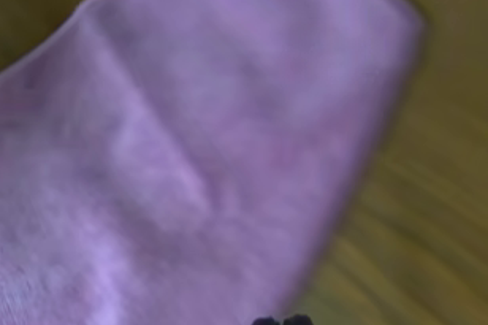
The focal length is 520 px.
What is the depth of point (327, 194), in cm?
28.7
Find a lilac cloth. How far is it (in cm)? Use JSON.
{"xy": [114, 198], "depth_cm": 29.6}
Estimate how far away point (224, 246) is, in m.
0.29
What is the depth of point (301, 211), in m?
0.29
